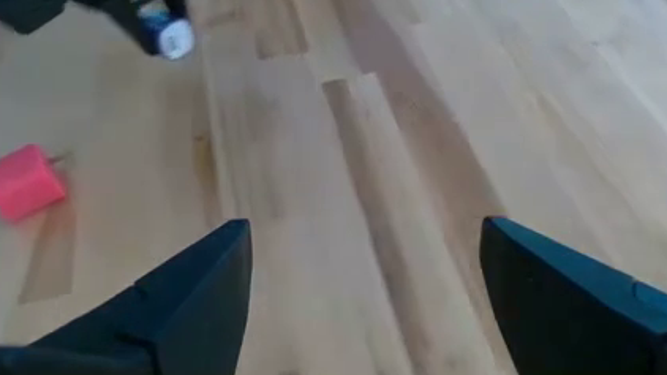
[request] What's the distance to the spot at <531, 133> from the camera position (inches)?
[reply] 14.3
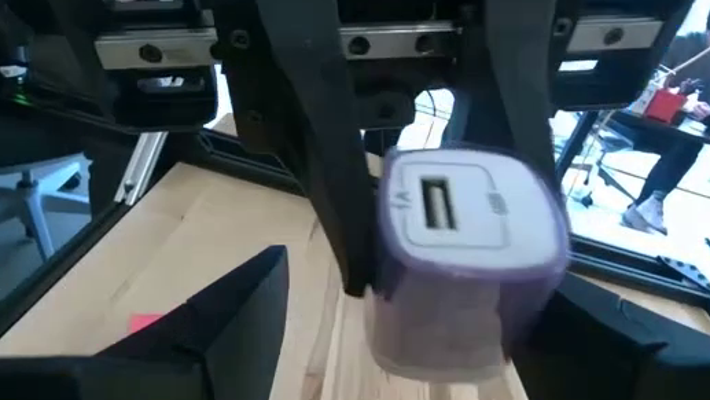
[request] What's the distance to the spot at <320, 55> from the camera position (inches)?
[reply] 4.0
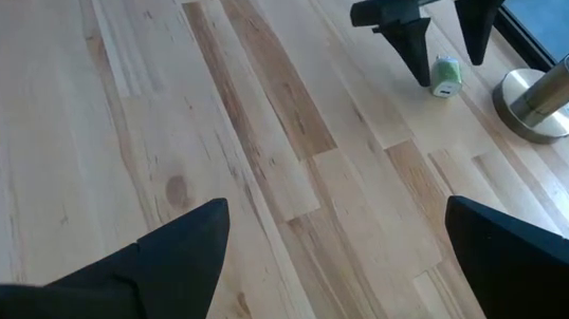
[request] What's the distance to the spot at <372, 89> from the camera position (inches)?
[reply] 15.1
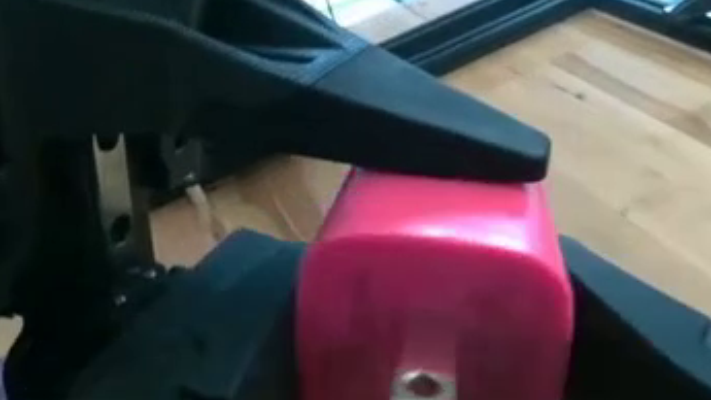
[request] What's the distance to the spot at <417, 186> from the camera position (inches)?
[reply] 3.7
